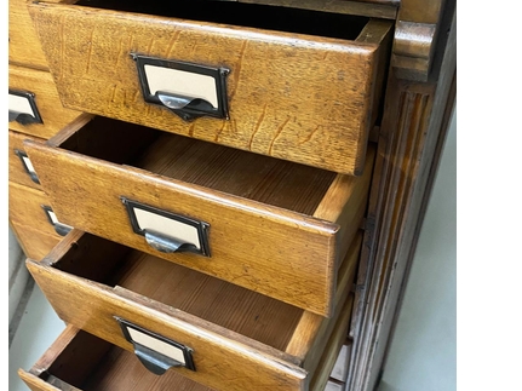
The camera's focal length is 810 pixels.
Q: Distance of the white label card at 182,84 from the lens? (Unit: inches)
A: 30
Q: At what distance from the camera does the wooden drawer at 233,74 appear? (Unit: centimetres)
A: 73
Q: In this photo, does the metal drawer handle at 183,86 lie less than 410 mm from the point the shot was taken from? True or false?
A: False
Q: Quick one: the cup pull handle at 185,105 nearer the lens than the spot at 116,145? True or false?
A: True
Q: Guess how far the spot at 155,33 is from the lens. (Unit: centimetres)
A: 74
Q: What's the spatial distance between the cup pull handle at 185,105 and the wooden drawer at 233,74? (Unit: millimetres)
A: 60
